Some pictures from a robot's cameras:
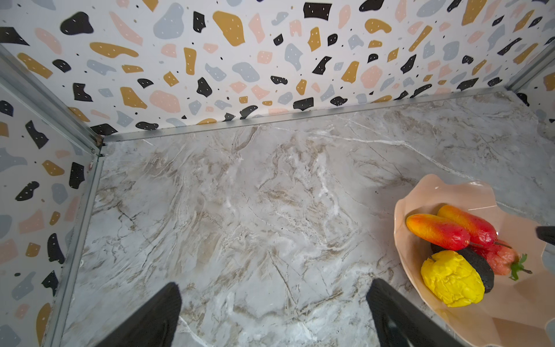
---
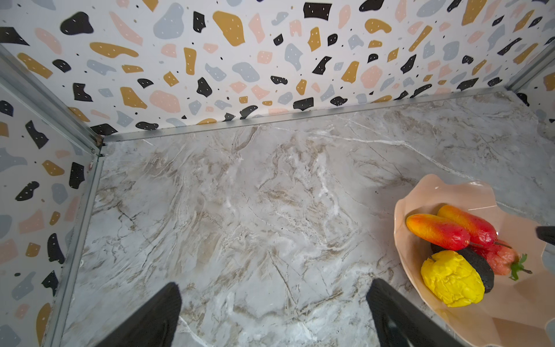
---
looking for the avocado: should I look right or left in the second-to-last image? Right.
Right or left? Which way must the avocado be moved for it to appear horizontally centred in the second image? Left.
